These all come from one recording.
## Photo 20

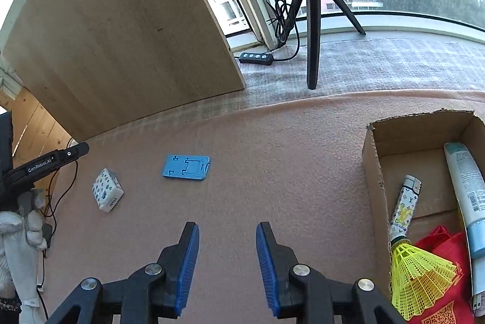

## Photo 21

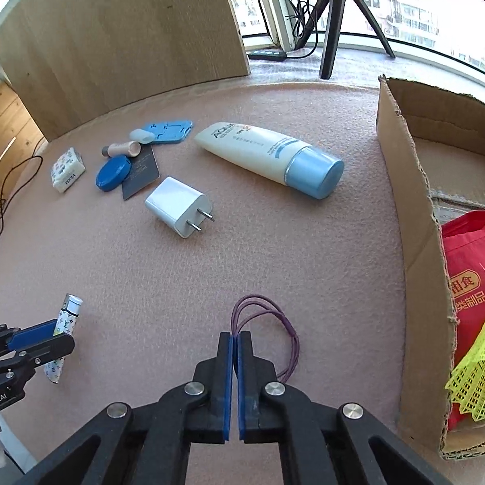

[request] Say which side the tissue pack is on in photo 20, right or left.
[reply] Left
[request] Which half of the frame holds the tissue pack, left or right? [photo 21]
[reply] Left
